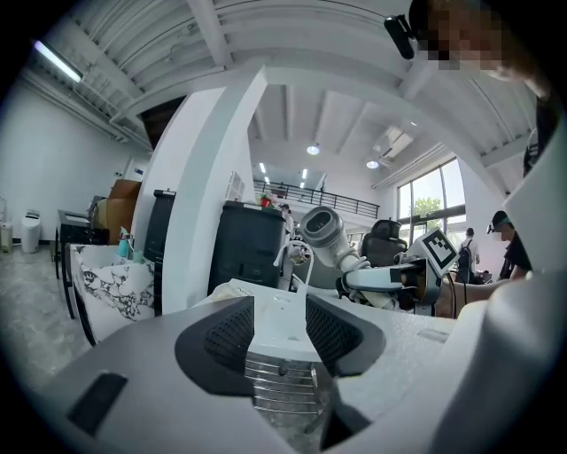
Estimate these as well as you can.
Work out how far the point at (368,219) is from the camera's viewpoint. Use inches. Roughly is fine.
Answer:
It's 245 in away.
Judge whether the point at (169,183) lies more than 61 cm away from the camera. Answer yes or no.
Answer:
yes
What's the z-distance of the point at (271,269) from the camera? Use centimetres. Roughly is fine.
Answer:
97 cm from the camera.
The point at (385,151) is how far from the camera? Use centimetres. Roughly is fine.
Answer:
Roughly 398 cm from the viewpoint.
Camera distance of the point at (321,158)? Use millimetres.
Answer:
Roughly 6069 mm from the viewpoint.
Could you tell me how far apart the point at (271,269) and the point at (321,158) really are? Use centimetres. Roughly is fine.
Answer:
roughly 666 cm
